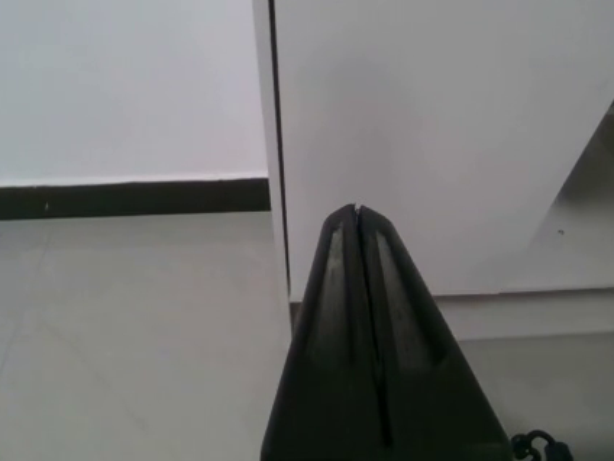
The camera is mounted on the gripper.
Determine whether the floor seen at column 45, row 352 is located at a distance greater than 100 centimetres from the camera. Reply YES or NO. -> NO
How far is point column 537, row 339 from where the picture was taken? (Unit: centimetres) -> 64.1 centimetres
Report the depth value at point column 160, row 174. (Unit: centimetres) -> 69.1 centimetres
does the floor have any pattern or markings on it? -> it's mostly plain and smooth, with a faint line on the left side.
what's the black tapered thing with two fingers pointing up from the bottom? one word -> gripper
In the actual world, point column 22, row 86 is how far from point column 160, row 174? (Unit: centimetres) -> 19.5 centimetres
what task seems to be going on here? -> not clear, maybe nearing a cabinet
